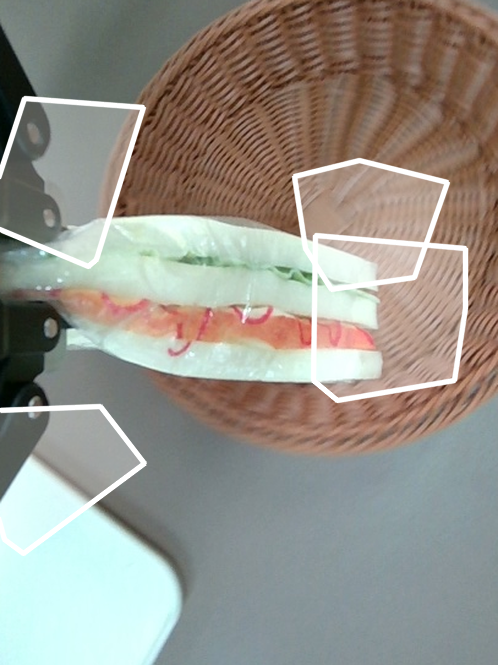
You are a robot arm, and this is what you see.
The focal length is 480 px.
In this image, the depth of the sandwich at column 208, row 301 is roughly 14.9 cm.
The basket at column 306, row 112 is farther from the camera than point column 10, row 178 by 23.7 cm.
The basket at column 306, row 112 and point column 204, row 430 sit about 24.2 cm from each other.
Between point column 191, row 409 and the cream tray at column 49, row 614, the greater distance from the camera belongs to the cream tray at column 49, row 614.
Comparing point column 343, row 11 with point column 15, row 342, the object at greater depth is point column 343, row 11.
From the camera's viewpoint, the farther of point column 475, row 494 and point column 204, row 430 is point column 204, row 430.
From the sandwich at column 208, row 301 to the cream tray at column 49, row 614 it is 36.2 cm.
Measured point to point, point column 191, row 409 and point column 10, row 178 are 21.6 cm apart.
